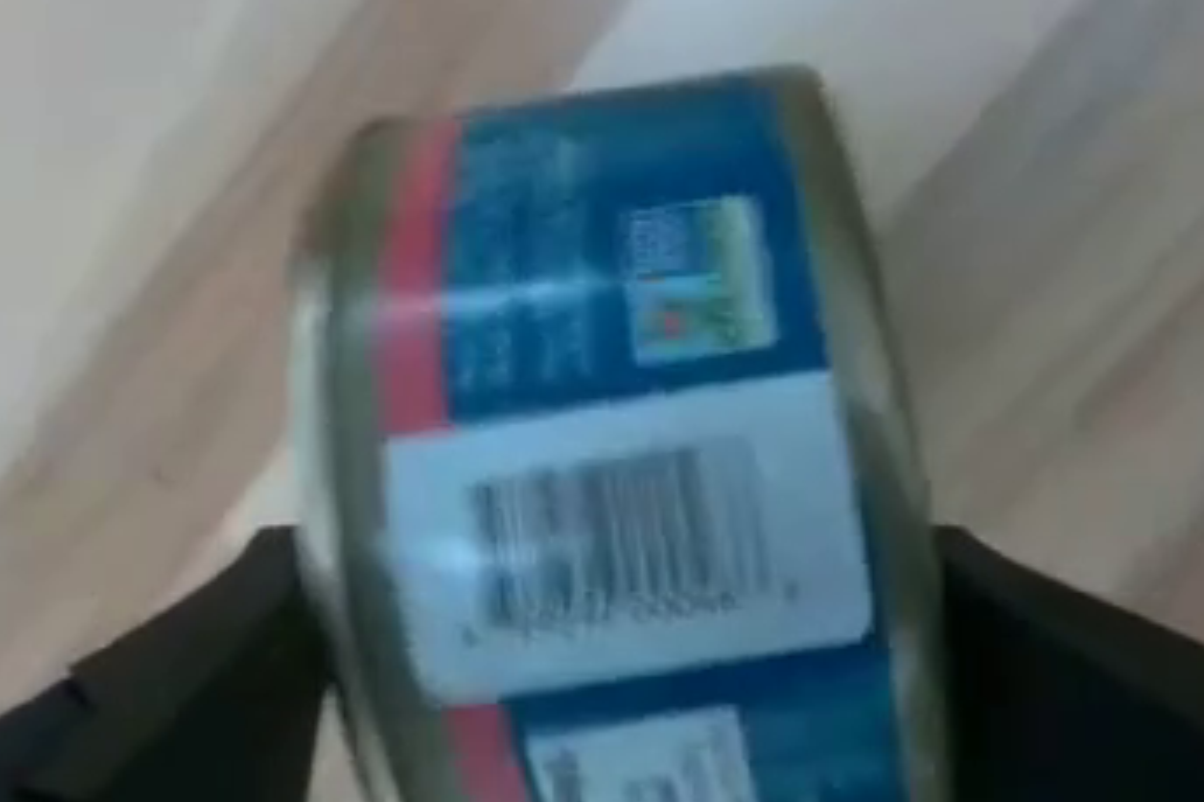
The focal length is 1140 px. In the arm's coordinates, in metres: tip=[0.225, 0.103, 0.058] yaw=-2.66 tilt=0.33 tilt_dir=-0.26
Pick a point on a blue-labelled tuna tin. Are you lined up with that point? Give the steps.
Blue-labelled tuna tin: at (610, 485)
Where the gripper would land: (611, 591)
Offset right in the image ≈ 0.005 m
Offset up in the image ≈ 0.016 m
Image right, in the arm's axes = (cos(yaw), sin(yaw)) = (cos(-2.66), sin(-2.66)) = (-0.886, -0.463)
Image up, in the arm's axes = (-sin(yaw), cos(yaw)) = (0.463, -0.886)
Move = offset right × image right + offset up × image up = 0.005 × (-0.886, -0.463) + 0.016 × (0.463, -0.886) = (0.003, -0.016) m
New position = tip + move = (0.225, 0.103) + (0.003, -0.016) = (0.228, 0.087) m
Length of the move = √(0.003² + (-0.016)²) = 0.016 m
Lined up (within 0.02 m)? 0.016 < 0.02, so yes
